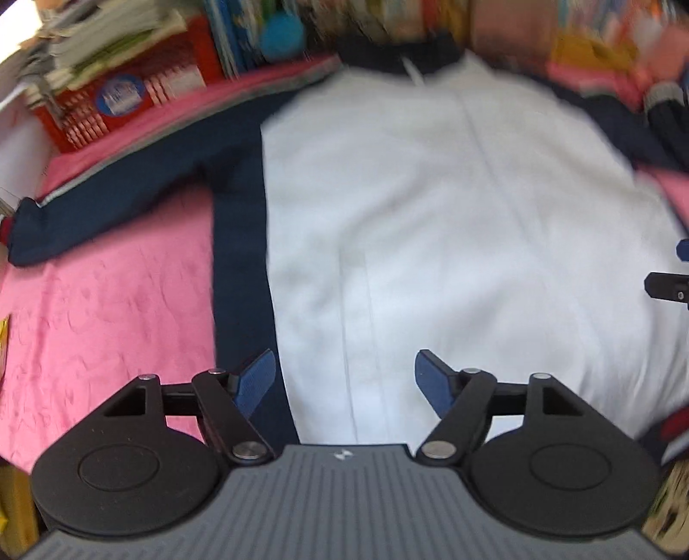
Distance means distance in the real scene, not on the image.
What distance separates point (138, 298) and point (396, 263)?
0.21m

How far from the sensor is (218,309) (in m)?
0.21

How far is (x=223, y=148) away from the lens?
0.26 m

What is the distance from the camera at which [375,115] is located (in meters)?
0.28

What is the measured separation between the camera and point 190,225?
26.4 centimetres

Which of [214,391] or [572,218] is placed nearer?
[214,391]

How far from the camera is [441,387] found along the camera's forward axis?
0.337 feet

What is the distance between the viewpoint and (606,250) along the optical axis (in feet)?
0.66

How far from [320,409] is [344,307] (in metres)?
0.06

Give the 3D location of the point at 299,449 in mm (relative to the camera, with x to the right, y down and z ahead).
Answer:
(-11, 35, 62)

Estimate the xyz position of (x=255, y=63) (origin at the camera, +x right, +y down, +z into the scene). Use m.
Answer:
(-0.147, -0.340, 0.395)

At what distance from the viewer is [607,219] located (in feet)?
0.71

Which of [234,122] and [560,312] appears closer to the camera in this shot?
[560,312]

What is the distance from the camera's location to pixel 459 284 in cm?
19.9

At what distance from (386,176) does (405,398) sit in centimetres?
16.6

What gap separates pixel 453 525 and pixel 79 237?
0.40m

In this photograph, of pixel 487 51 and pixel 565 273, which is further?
pixel 487 51

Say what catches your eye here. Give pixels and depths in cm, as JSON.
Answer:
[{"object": "white jacket", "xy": [430, 224], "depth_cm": 22.2}, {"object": "blue ball", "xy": [282, 36], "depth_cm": 35.1}, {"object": "pink cloth", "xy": [107, 310], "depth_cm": 22.3}]
